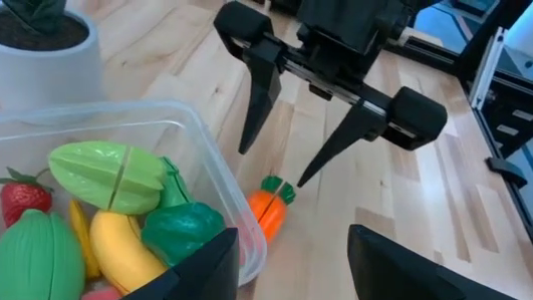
Does the hand's line of travel pass the carrot seen at (269, 202) at a distance of 3 cm or less?
[a] Yes
[b] No
Answer: b
In the gripper's own frame, what's the up/down move from the current aim to the white pot seen at (41, 79)?
[a] 4.5 cm down
[b] 4.5 cm up
Answer: b
How far laterally do the gripper fingers have to travel to be aligned with the strawberry seen at (25, 195)?
[a] 17.4 cm right
[b] 17.4 cm left
Answer: b
Please report the distance between the fingertips and the produce seen at (34, 275).
[a] 15.5 cm
[b] 28.1 cm
Answer: a
